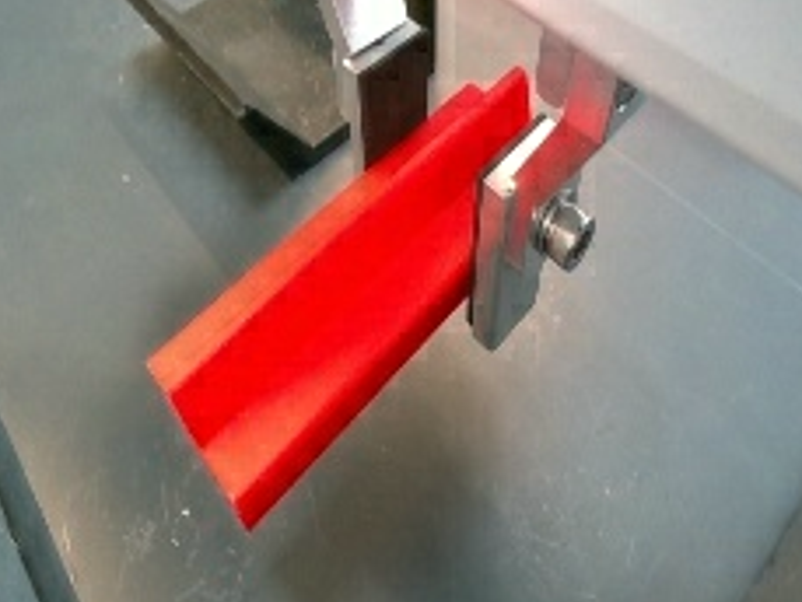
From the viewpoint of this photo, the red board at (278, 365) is 12.7 cm away.
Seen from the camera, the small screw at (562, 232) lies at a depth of 12.0 cm.
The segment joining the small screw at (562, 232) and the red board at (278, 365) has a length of 6.8 cm.
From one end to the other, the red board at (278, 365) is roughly 11.2 cm.
